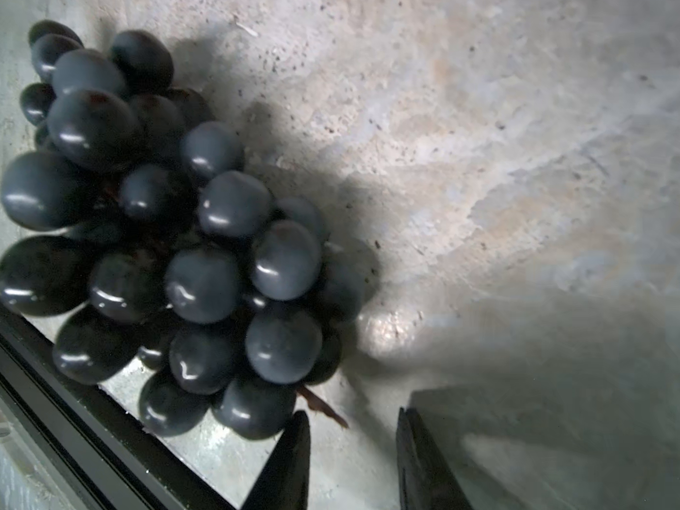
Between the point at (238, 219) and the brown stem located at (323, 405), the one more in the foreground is the point at (238, 219).
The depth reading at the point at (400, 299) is 4 inches.
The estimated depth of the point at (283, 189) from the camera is 4 inches.
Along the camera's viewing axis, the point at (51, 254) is 3 inches out.
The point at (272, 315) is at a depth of 3 inches.
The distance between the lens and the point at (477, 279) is 3 inches.
